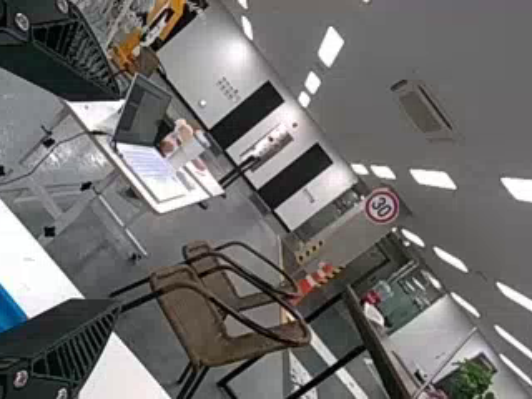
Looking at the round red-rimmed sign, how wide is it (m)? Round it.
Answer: About 0.4 m
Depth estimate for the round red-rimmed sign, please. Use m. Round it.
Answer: About 4.8 m
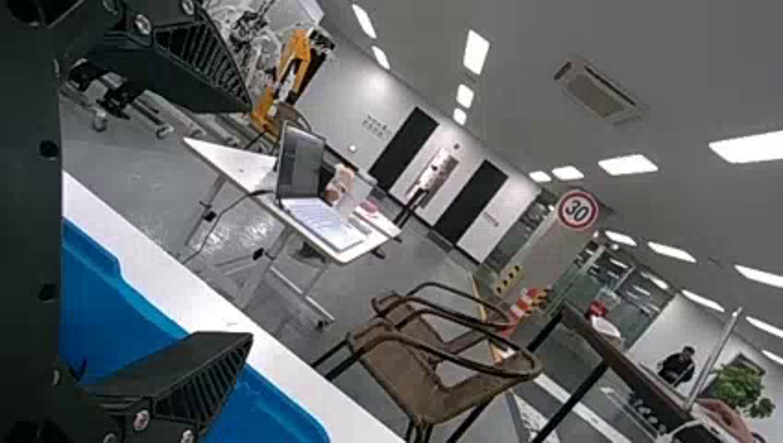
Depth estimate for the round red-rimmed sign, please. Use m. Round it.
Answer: About 4.6 m
